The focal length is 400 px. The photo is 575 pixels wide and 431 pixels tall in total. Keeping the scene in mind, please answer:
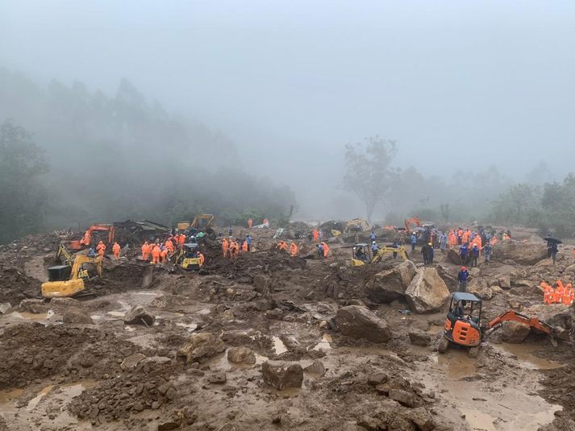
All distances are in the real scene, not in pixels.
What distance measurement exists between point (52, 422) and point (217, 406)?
3.18 meters

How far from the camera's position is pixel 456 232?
98.1 ft

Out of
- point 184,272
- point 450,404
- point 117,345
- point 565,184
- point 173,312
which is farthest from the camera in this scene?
point 565,184

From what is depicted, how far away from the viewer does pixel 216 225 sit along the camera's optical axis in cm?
5410

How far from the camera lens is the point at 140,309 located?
1369 cm

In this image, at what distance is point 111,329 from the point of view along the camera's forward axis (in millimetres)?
12878

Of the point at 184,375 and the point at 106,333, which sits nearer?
the point at 184,375

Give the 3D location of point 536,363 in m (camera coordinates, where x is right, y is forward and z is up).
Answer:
(7.00, 10.88, -4.18)

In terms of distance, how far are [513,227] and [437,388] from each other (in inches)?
1551

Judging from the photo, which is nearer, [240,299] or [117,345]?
[117,345]

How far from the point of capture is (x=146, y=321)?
13.5 metres

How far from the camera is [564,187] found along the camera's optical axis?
42109mm

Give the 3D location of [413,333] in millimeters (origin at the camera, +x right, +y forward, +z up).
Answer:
(3906, 12118, -3689)

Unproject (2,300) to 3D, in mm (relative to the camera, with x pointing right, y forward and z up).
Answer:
(-11178, 15759, -3378)

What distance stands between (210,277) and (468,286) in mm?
12167

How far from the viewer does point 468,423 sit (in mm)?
7877

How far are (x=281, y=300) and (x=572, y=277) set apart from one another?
13.3 meters

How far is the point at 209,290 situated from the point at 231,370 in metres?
7.86

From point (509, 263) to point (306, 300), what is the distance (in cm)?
1319

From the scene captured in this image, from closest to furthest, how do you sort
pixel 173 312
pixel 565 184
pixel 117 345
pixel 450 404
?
pixel 450 404 < pixel 117 345 < pixel 173 312 < pixel 565 184

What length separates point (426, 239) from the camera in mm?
27762

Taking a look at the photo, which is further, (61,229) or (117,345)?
(61,229)

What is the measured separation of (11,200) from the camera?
40.8m
